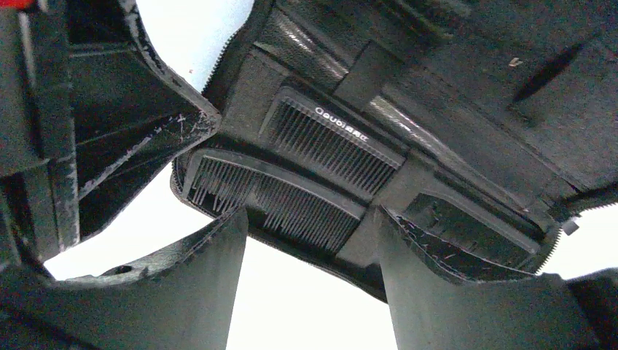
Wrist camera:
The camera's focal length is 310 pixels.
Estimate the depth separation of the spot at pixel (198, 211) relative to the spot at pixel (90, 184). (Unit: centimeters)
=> Close to 8.0 centimetres.
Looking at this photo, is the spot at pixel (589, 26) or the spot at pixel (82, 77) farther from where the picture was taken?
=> The spot at pixel (589, 26) is the more distant one.
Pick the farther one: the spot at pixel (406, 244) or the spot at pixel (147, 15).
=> The spot at pixel (147, 15), by depth.
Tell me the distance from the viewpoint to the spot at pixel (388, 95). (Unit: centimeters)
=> Roughly 14.7 centimetres from the viewpoint.
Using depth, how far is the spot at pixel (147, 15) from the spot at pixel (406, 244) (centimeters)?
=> About 14.5 centimetres, straight-line.
